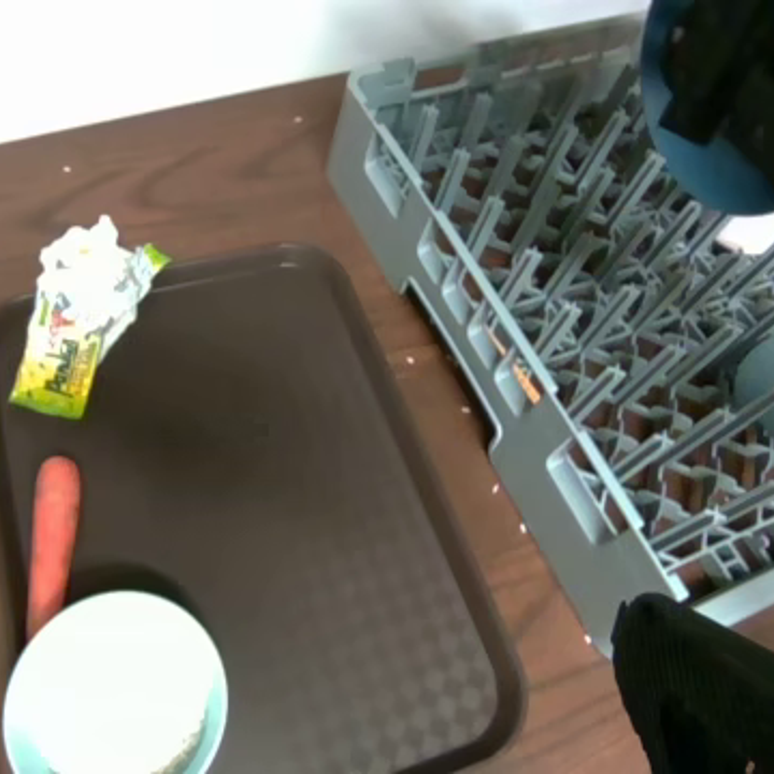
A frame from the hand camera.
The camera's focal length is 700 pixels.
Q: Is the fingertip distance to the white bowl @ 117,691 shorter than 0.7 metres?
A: Yes.
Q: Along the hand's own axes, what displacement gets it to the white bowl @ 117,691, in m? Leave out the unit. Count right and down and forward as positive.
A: -0.100, 0.270, 0.219
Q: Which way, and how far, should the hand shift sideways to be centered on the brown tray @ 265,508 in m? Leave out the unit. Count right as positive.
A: -0.015
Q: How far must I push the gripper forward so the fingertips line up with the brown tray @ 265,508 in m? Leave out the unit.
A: 0.332
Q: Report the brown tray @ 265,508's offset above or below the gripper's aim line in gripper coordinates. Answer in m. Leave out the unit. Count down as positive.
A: 0.219
